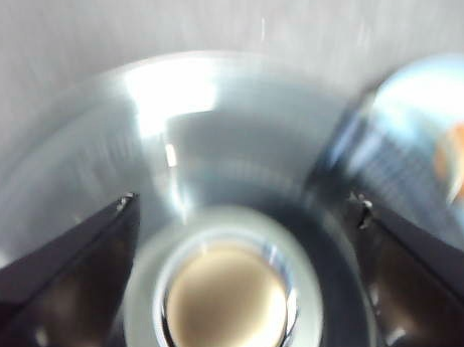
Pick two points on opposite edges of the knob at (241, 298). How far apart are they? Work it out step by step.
Real size ≈ 3.8 cm
Opposite edges: (166, 298), (286, 298)
Apparent size = 286 - 166 = 120 px
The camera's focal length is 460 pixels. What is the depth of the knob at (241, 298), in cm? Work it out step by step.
Distance = focal length × real size / apparent size = 460 × 3.8 / 120 = 14.6 cm
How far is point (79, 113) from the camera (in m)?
0.234
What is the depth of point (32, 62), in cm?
39.2
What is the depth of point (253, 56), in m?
0.410
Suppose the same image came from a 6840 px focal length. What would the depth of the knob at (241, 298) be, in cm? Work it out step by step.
Distance = focal length × real size / apparent size = 6840 × 3.8 / 120 = 216.6 cm
